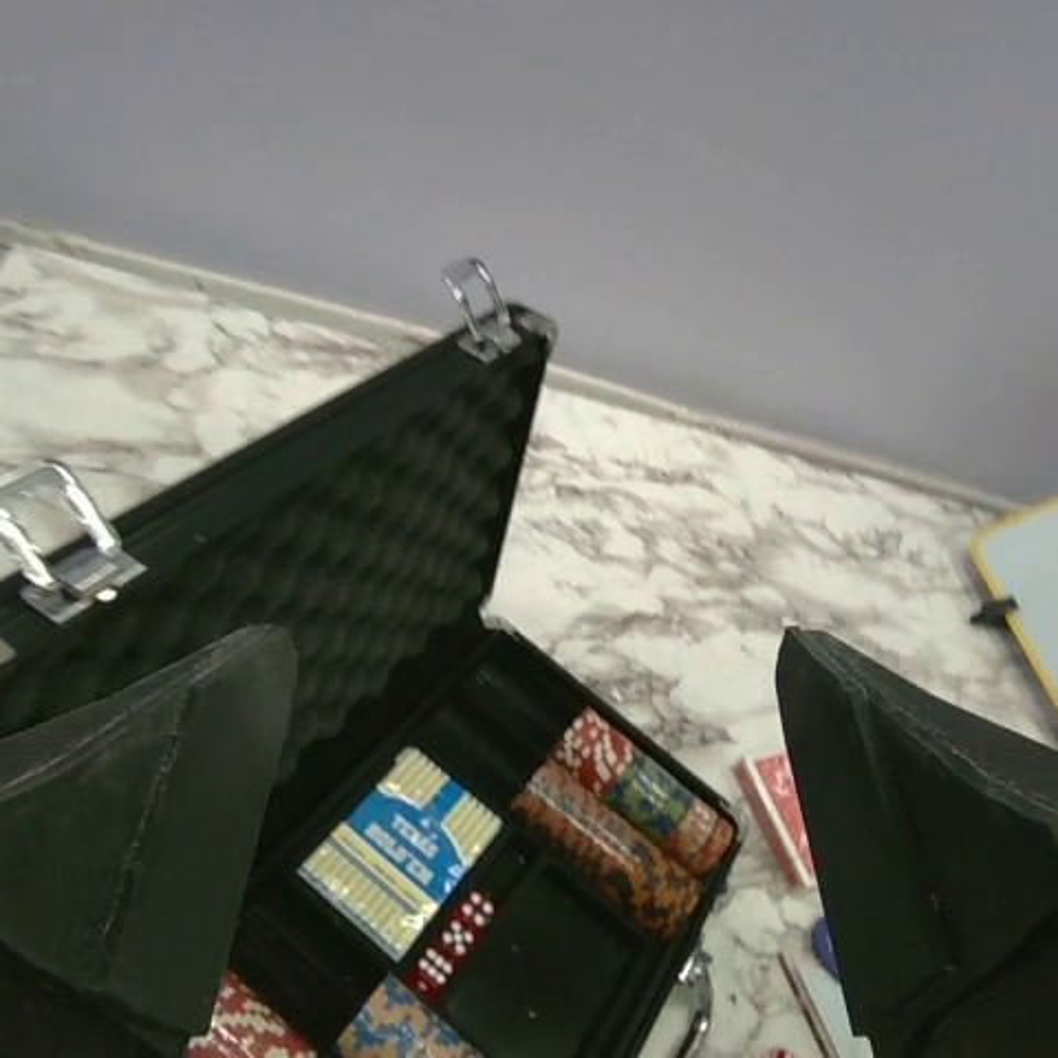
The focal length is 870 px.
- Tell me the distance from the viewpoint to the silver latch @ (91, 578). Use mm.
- 234 mm
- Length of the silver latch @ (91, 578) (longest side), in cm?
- 4 cm
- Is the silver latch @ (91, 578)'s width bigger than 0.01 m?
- yes
